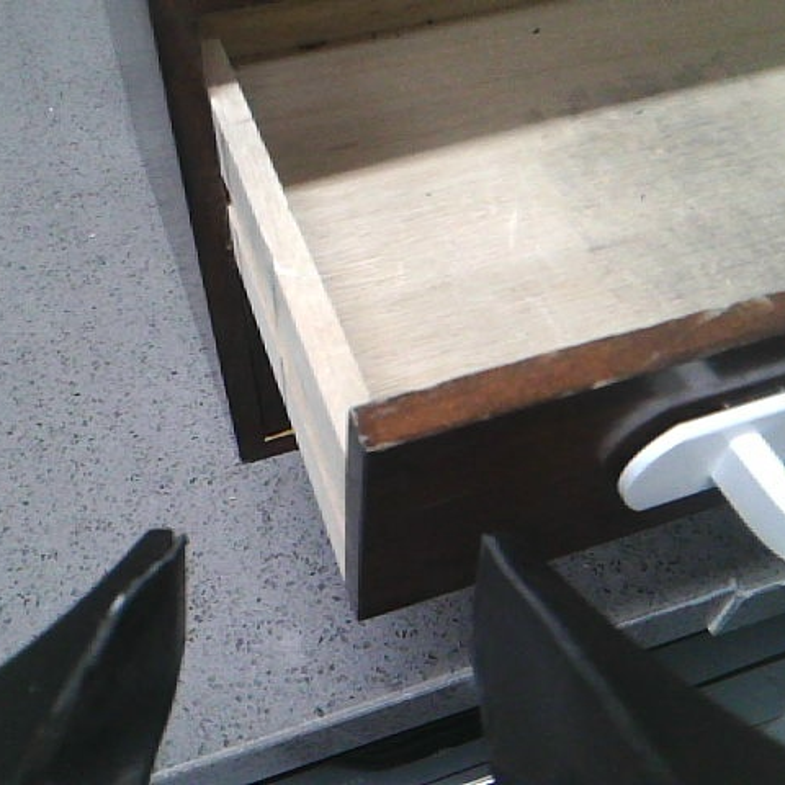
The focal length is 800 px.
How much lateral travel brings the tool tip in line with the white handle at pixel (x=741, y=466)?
Close to 3.2in to the right.
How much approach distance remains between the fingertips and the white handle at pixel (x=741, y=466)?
It's 1.8in.
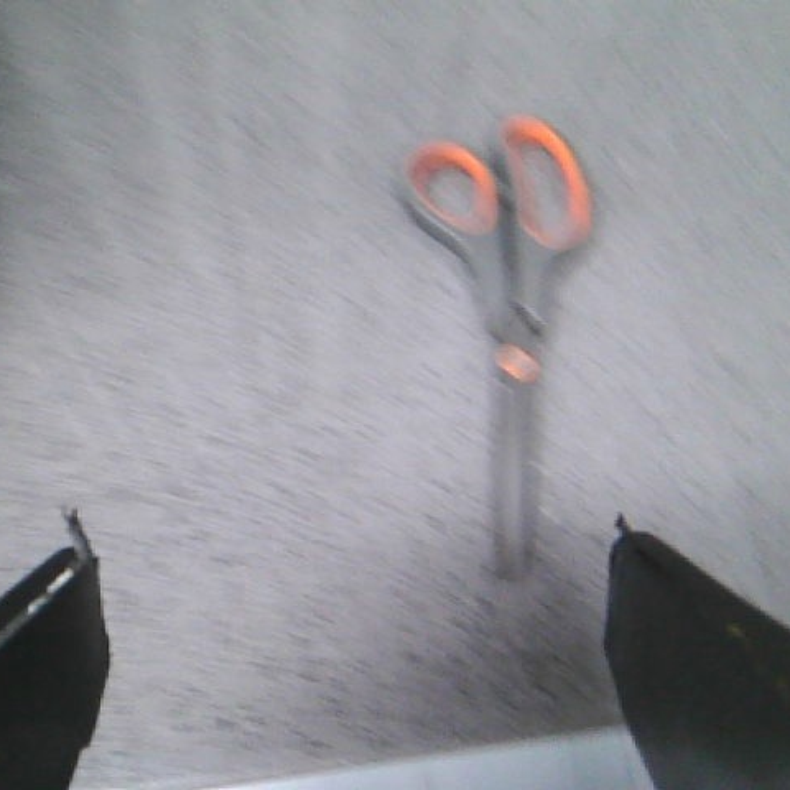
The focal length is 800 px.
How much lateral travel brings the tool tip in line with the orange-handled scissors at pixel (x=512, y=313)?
Close to 2.4in to the right.
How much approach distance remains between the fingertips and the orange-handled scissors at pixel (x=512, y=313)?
It's 7.7in.
